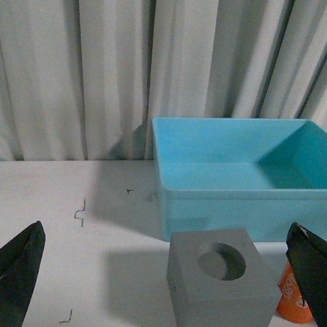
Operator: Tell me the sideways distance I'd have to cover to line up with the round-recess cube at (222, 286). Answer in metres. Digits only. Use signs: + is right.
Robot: +0.074
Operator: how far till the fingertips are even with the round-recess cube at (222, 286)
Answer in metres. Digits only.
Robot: 0.102
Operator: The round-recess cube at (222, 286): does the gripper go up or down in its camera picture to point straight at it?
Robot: down
